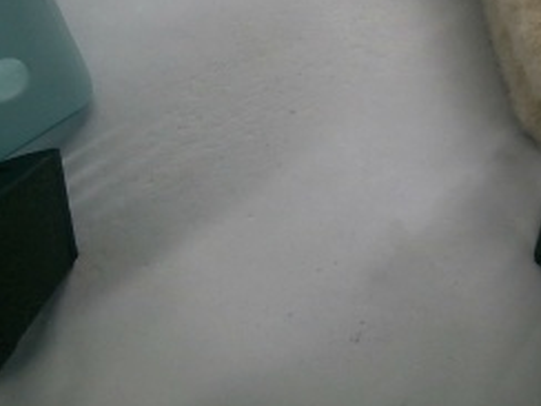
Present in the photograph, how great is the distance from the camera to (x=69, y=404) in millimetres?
86

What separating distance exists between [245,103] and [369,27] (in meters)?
0.04

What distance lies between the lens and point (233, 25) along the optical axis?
117mm

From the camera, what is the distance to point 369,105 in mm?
110

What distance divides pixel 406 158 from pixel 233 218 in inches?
1.57

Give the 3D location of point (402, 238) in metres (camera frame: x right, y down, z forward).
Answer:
(0.027, 0.007, 0.098)

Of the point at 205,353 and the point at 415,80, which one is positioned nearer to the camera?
the point at 205,353

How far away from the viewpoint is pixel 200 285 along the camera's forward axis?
0.09m

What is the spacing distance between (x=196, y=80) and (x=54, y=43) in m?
0.03

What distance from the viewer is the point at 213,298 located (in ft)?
0.31

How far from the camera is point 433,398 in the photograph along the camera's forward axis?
88mm

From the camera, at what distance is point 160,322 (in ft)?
0.30

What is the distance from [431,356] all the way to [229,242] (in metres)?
0.04

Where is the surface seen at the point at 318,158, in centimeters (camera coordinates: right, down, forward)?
(1.0, -1.0, 10.5)

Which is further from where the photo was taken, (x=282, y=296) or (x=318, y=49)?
(x=318, y=49)

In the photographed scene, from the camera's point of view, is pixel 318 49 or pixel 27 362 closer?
pixel 27 362

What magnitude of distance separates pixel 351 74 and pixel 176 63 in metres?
0.04

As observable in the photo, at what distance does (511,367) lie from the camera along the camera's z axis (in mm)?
90

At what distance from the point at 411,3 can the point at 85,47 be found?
0.08m

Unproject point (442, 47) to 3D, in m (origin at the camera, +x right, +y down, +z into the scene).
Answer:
(0.042, -0.038, 0.116)

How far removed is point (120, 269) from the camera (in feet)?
0.31
